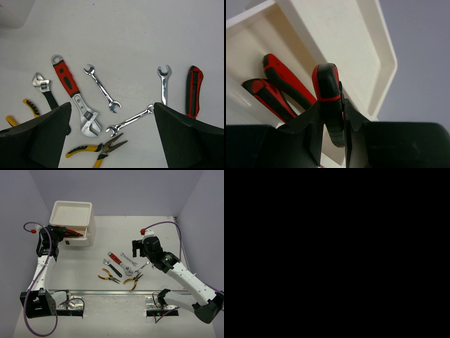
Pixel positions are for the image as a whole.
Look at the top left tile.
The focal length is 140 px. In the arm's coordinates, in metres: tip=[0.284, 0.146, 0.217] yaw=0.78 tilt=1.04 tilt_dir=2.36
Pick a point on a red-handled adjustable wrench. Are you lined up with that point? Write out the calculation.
Red-handled adjustable wrench: pixel (70, 84)
Where the gripper would land if lowered straight down: (113, 110)
Gap right in the image ≈ -0.116 m
Gap up in the image ≈ 0.071 m
Image right, in the arm's axes = (cos(yaw), sin(yaw)) = (cos(0.78), sin(0.78)) = (0.711, 0.703)
Image up, in the arm's axes = (-sin(yaw), cos(yaw)) = (-0.703, 0.711)
Move = gap right × image right + gap up × image up = -0.116 × (0.711, 0.703) + 0.071 × (-0.703, 0.711) = (-0.132, -0.031) m
New position = tip + move = (0.284, 0.146) + (-0.132, -0.031) = (0.152, 0.115) m
Distance to move = √((-0.132)² + (-0.031)²) = 0.136 m
Lined up (within 0.02 m)? 0.136 ≥ 0.02, so no
